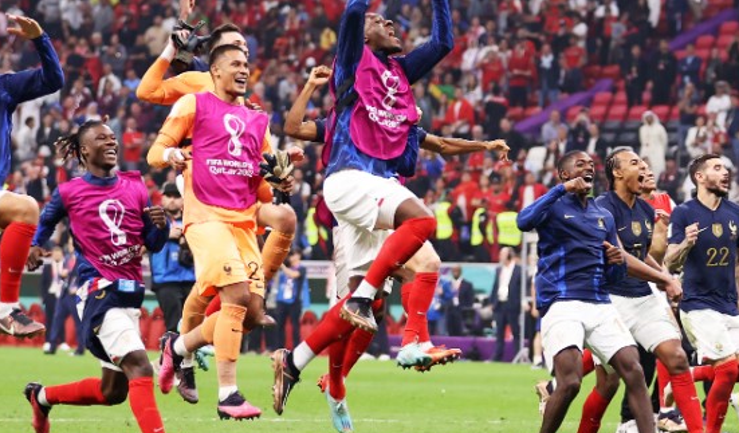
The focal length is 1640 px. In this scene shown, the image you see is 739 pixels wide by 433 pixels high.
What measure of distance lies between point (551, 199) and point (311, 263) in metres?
19.7

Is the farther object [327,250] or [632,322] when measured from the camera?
[327,250]

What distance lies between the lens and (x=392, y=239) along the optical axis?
11.3 metres

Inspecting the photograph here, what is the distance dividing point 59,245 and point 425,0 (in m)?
9.66

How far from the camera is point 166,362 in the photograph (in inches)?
522

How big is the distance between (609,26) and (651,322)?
22.5 m

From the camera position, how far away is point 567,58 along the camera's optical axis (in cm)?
3417

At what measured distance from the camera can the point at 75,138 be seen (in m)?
11.2

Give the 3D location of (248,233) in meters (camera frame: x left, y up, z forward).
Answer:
(0.88, -0.13, 12.01)

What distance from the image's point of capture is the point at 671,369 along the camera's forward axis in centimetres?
1163

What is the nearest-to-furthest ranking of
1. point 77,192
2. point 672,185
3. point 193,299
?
point 77,192, point 193,299, point 672,185

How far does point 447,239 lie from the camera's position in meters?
30.2

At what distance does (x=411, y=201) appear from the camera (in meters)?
11.4

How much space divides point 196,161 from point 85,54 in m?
28.9

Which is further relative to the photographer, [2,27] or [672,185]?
[2,27]

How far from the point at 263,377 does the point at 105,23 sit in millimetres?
20249

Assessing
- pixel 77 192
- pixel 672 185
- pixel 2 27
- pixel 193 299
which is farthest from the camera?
pixel 2 27

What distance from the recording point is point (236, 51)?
1161 centimetres

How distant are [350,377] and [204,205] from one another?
40.1ft

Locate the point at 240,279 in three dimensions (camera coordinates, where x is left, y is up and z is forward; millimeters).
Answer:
(891, -436, 11357)

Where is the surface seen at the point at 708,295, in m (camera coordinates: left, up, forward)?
(-2.76, -0.64, 13.30)

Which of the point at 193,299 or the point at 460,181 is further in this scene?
the point at 460,181

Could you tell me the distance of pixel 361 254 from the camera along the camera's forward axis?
12250 mm
